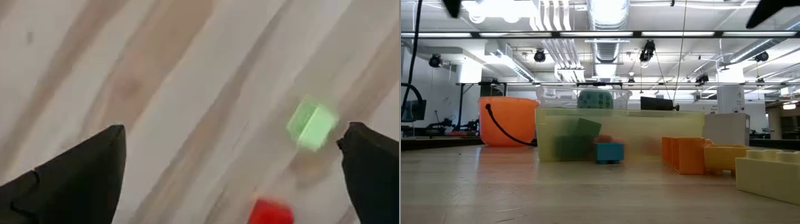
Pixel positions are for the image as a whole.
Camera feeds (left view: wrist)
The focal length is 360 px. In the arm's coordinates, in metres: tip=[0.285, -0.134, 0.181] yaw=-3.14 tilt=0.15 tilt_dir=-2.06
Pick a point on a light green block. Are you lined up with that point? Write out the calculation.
Light green block: pixel (313, 122)
Spot straight below the gripper: (195, 50)
Offset right in the picture ≈ 0.091 m
Offset up in the picture ≈ -0.054 m
Picture right, in the arm's axes = (cos(yaw), sin(yaw)) = (cos(-3.14), sin(-3.14)) = (-1.000, -0.002)
Picture up, in the arm's axes = (-sin(yaw), cos(yaw)) = (0.002, -1.000)
Move = offset right · picture right + offset up · picture up = 0.091 · (-1.000, -0.002) + (-0.054) · (0.002, -1.000) = (-0.091, 0.054) m
New position = tip + move = (0.285, -0.134) + (-0.091, 0.054) = (0.194, -0.080) m
Distance to move = √((-0.091)² + 0.054²) = 0.106 m
Lined up (within 0.02 m)? 0.106 ≥ 0.02, so no
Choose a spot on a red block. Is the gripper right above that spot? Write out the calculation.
Red block: pixel (270, 221)
Spot straight below the gripper: (195, 50)
Offset right in the picture ≈ 0.063 m
Offset up in the picture ≈ -0.148 m
Picture right, in the arm's axes = (cos(yaw), sin(yaw)) = (cos(-3.14), sin(-3.14)) = (-1.000, -0.002)
Picture up, in the arm's axes = (-sin(yaw), cos(yaw)) = (0.002, -1.000)
Move = offset right · picture right + offset up · picture up = 0.063 · (-1.000, -0.002) + (-0.148) · (0.002, -1.000) = (-0.063, 0.148) m
New position = tip + move = (0.285, -0.134) + (-0.063, 0.148) = (0.222, 0.014) m
Distance to move = √((-0.063)² + 0.148²) = 0.161 m
Lined up (within 0.02 m)? 0.161 ≥ 0.02, so no
